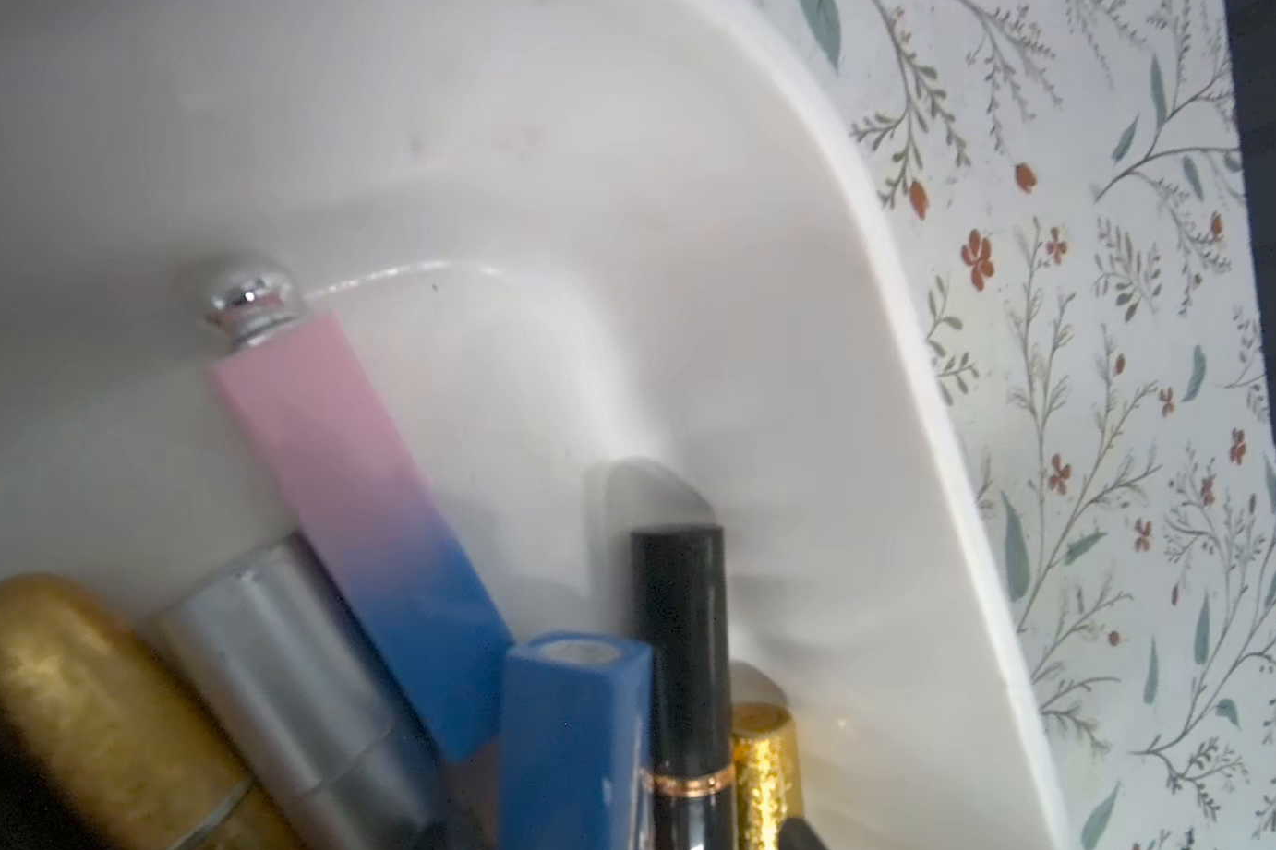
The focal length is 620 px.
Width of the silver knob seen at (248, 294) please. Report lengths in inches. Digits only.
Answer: 0.5
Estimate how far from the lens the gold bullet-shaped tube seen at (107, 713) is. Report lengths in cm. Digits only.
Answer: 8.1
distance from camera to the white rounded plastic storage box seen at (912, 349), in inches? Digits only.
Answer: 3.3
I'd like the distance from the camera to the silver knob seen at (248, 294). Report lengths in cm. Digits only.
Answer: 8.5
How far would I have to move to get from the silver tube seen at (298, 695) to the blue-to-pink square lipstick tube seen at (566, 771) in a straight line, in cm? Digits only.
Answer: 4.0
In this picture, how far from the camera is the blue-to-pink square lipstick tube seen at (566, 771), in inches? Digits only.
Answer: 3.4
